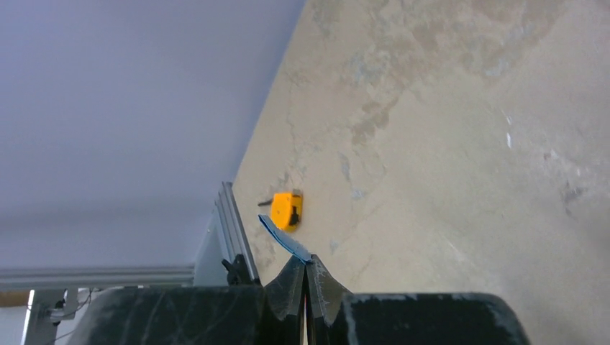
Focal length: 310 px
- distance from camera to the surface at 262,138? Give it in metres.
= 0.588
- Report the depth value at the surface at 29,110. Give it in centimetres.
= 48.0
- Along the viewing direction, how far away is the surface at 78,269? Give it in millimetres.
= 696
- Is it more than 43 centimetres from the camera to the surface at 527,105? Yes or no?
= No.
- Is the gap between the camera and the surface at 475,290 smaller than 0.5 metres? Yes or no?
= Yes.
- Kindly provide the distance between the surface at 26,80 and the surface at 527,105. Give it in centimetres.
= 62.6
